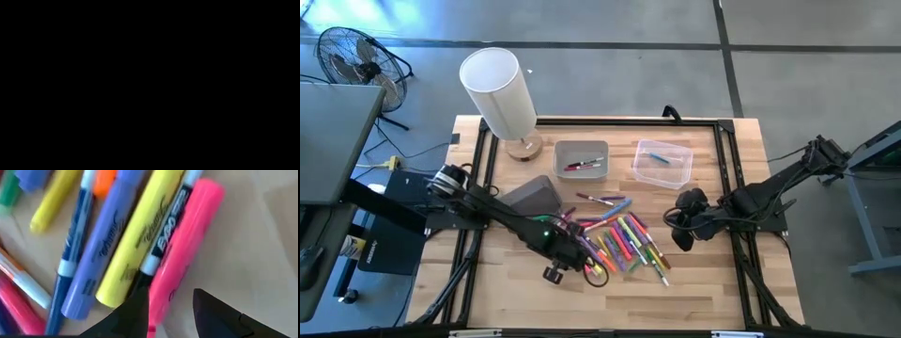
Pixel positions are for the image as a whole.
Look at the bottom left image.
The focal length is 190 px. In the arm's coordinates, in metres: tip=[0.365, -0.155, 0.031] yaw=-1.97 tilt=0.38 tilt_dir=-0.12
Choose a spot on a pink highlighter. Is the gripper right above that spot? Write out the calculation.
Pink highlighter: pixel (182, 246)
Going straight down, the gripper lands at: (174, 296)
Gap right in the picture ≈ 0.005 m
Gap up in the picture ≈ 0.030 m
Picture right, in the arm's axes = (cos(yaw), sin(yaw)) = (cos(-1.97), sin(-1.97)) = (-0.389, -0.921)
Picture up, in the arm's axes = (-sin(yaw), cos(yaw)) = (0.921, -0.389)
Move = gap right × picture right + gap up × picture up = 0.005 × (-0.389, -0.921) + 0.030 × (0.921, -0.389) = (0.026, -0.016) m
New position = tip + move = (0.365, -0.155) + (0.026, -0.016) = (0.391, -0.171) m
Length of the move = √(0.026² + (-0.016)²) = 0.031 m
Lined up (within 0.02 m)? 0.031 ≥ 0.02, so no
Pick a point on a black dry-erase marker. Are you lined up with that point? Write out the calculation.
Black dry-erase marker: pixel (164, 234)
Going straight down, the gripper lands at: (174, 296)
Gap right in the picture ≈ -0.006 m
Gap up in the picture ≈ 0.039 m
Picture right, in the arm's axes = (cos(yaw), sin(yaw)) = (cos(-1.97), sin(-1.97)) = (-0.389, -0.921)
Picture up, in the arm's axes = (-sin(yaw), cos(yaw)) = (0.921, -0.389)
Move = gap right × picture right + gap up × picture up = -0.006 × (-0.389, -0.921) + 0.039 × (0.921, -0.389) = (0.038, -0.010) m
New position = tip + move = (0.365, -0.155) + (0.038, -0.010) = (0.403, -0.165) m
Length of the move = √(0.038² + (-0.010)²) = 0.039 m
Lined up (within 0.02 m)? 0.039 ≥ 0.02, so no
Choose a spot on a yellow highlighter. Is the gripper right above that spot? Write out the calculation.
Yellow highlighter: pixel (139, 234)
Going straight down, the gripper lands at: (174, 296)
Gap right in the picture ≈ -0.021 m
Gap up in the picture ≈ 0.038 m
Picture right, in the arm's axes = (cos(yaw), sin(yaw)) = (cos(-1.97), sin(-1.97)) = (-0.389, -0.921)
Picture up, in the arm's axes = (-sin(yaw), cos(yaw)) = (0.921, -0.389)
Move = gap right × picture right + gap up × picture up = -0.021 × (-0.389, -0.921) + 0.038 × (0.921, -0.389) = (0.043, 0.005) m
New position = tip + move = (0.365, -0.155) + (0.043, 0.005) = (0.408, -0.150) m
Length of the move = √(0.043² + 0.005²) = 0.043 m
Lined up (within 0.02 m)? 0.043 ≥ 0.02, so no
